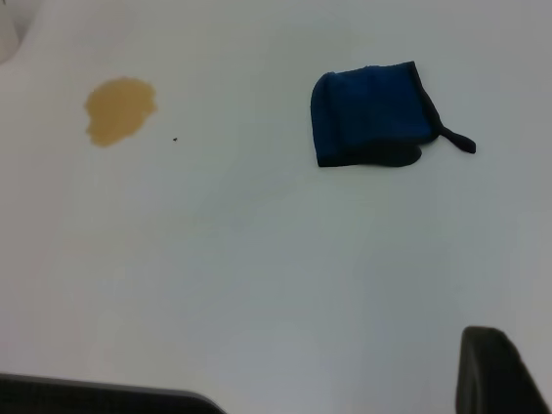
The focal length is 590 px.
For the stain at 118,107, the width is 2.9 inches.
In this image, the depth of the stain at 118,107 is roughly 24.4 inches.
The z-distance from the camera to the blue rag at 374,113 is 23.6 inches.
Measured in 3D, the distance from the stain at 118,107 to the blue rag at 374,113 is 10.4 inches.
